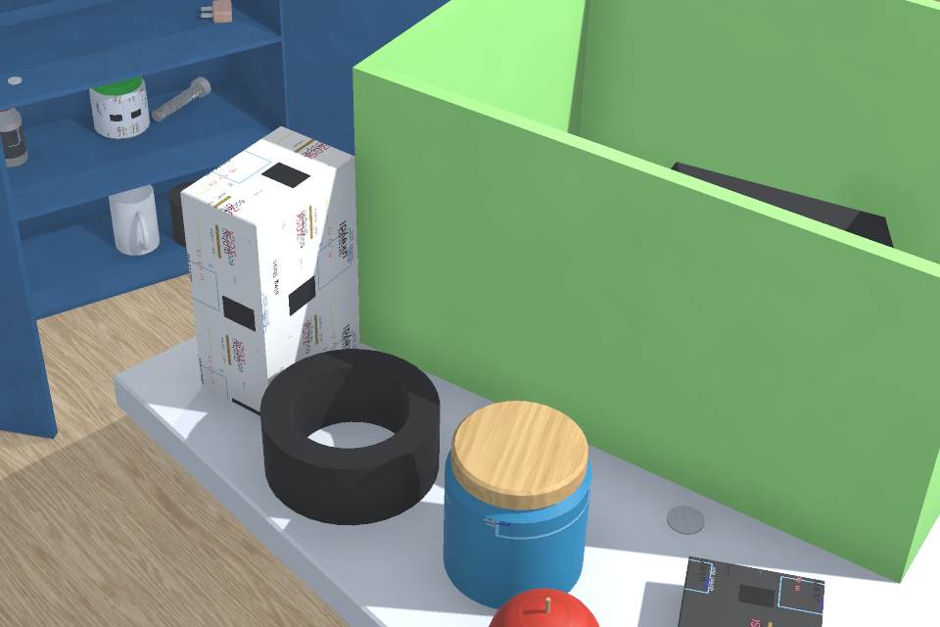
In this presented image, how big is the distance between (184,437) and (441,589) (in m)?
0.21

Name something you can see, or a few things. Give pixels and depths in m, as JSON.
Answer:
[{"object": "jar", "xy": [515, 502], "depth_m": 0.845}, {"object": "coin", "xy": [685, 519], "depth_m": 0.962}]

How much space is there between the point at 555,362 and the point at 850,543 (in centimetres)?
21.3

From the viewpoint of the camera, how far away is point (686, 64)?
3.836 feet

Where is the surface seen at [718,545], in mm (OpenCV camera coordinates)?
(152, 142, 949)

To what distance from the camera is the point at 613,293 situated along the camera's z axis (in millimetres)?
933

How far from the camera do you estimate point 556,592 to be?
84.3 centimetres

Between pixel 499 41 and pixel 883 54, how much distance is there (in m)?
0.27

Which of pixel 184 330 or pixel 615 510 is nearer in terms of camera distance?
pixel 615 510

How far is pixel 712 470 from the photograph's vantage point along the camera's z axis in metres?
0.96

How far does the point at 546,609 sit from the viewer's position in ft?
2.70

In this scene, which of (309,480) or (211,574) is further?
(211,574)

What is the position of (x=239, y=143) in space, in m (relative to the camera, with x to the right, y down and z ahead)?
(-0.371, -0.273, 2.490)

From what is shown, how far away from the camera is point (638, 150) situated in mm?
1237

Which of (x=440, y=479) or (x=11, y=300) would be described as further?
(x=11, y=300)

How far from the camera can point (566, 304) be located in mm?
960

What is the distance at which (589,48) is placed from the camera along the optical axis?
121.2 centimetres

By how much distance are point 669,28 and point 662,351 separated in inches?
12.93
